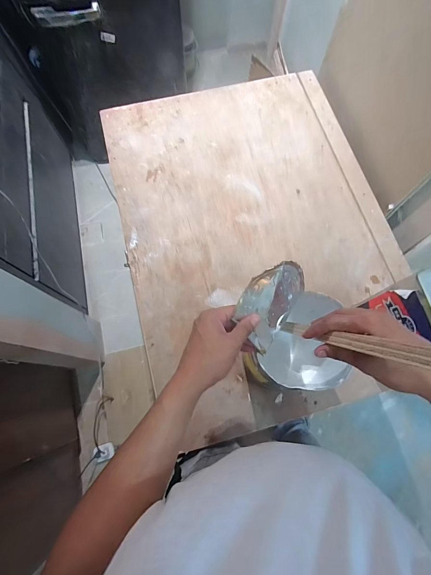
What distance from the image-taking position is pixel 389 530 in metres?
0.277

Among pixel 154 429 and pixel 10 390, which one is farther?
pixel 10 390

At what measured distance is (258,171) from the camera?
0.806 m

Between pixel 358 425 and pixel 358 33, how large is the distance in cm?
139.8

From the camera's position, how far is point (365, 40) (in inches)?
29.66

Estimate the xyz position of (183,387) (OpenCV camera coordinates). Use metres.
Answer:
(-0.038, 0.122, 0.361)

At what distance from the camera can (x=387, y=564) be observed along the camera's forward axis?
0.237 metres

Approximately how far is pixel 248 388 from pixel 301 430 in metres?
0.674

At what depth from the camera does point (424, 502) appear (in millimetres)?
1196

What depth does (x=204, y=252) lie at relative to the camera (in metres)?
0.731

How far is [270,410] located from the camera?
2.049 ft

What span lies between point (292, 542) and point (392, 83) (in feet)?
2.936

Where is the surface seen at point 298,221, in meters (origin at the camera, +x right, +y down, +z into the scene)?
(0.213, -0.170, 0.760)

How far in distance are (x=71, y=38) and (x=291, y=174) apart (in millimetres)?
991

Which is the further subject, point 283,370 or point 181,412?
point 283,370

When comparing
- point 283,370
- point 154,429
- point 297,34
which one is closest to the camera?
point 154,429

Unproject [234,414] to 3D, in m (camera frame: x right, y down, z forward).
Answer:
(0.040, 0.268, 0.622)

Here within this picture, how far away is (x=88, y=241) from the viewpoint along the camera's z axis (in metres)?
1.527

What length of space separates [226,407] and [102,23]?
135.3 centimetres

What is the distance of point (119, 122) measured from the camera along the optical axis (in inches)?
33.38

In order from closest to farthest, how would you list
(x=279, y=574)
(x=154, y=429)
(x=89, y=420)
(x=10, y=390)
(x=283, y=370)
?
(x=279, y=574) < (x=154, y=429) < (x=283, y=370) < (x=10, y=390) < (x=89, y=420)

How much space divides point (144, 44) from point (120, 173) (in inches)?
30.12

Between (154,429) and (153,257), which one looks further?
(153,257)
